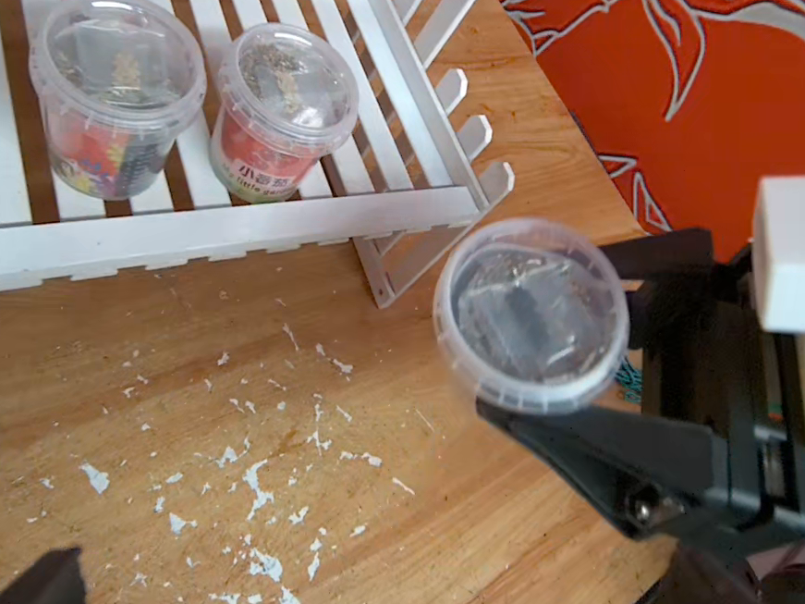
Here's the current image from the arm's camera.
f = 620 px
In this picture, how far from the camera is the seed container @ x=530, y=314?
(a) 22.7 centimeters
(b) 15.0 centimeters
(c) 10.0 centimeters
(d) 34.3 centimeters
a
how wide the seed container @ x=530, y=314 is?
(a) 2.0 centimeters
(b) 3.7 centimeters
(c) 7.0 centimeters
c
